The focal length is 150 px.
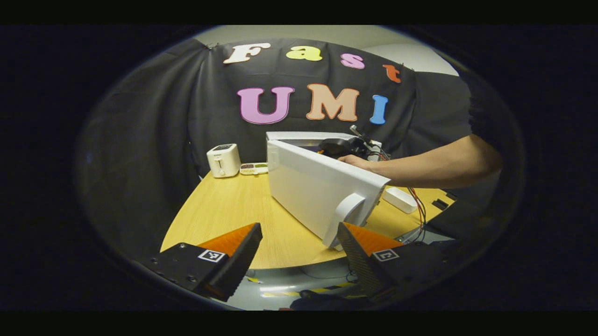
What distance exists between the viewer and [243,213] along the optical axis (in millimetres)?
429

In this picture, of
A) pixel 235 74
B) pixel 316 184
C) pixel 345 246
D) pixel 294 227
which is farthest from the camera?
pixel 235 74

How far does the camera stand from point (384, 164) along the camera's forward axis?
26.9 cm

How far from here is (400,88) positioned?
31.39 inches

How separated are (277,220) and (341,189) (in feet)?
0.835

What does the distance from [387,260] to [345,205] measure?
5.88 inches

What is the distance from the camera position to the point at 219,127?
717 mm

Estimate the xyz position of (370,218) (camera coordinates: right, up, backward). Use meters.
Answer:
(0.228, -0.172, -0.413)

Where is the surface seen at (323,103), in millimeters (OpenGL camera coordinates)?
(147, 443, -769)

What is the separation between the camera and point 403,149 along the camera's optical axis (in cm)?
98.1

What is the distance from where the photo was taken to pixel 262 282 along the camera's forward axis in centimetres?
23.3

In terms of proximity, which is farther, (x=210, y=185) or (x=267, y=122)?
(x=267, y=122)

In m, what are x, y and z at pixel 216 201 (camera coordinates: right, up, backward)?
(-0.297, -0.127, -0.472)

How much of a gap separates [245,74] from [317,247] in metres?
0.915

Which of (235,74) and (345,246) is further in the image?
(235,74)

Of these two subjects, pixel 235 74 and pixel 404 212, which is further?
pixel 235 74

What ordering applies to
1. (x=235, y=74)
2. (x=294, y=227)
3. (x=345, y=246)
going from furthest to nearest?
(x=235, y=74) → (x=294, y=227) → (x=345, y=246)

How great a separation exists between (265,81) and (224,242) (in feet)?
2.729

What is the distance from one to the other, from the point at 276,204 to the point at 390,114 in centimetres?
104.7

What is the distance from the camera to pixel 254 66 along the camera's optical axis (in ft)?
1.948

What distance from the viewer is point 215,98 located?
629 mm

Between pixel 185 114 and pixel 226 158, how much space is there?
1.342 feet

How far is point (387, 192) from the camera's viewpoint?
48.2 centimetres
